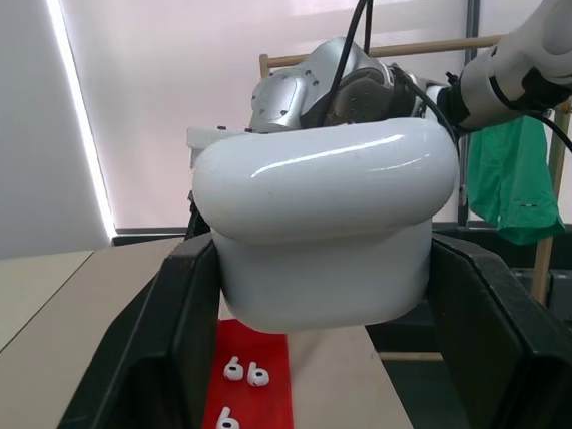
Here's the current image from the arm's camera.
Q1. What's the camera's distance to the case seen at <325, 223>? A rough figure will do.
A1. Close to 3 inches.

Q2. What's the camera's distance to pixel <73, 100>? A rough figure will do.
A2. Close to 46 inches.

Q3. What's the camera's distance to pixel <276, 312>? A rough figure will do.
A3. Close to 4 inches.

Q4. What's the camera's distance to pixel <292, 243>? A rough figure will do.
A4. Close to 3 inches.

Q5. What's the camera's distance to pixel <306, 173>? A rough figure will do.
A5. Close to 3 inches.

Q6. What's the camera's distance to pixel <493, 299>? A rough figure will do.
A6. Close to 3 inches.

